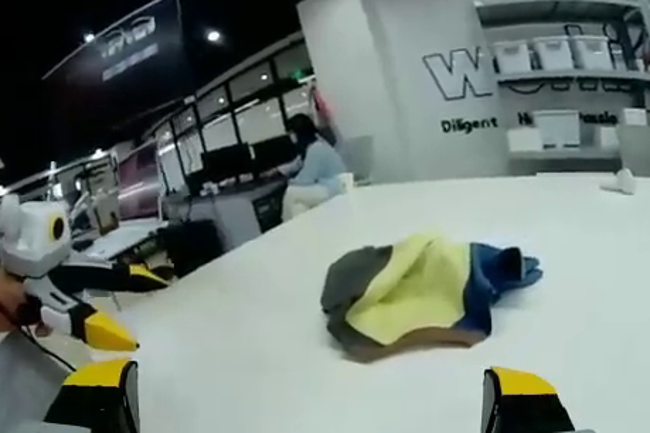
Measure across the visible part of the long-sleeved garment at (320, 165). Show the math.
Physical span ≈ 32.4 cm
Opposite edges: (315, 184), (327, 145)
Apparent span = √((327 - 315)² + (184 - 145)²) = 41 px
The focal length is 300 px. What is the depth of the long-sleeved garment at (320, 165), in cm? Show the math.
Distance = focal length · physical span / apparent span = 300 · 32.4 / 41 = 237.1 cm
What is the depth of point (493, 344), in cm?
26.2
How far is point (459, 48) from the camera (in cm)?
204.3
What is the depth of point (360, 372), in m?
0.291
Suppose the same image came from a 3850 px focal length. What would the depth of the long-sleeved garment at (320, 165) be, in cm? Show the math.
Distance = focal length · physical span / apparent span = 3850 · 32.4 / 41 = 3042.4 cm
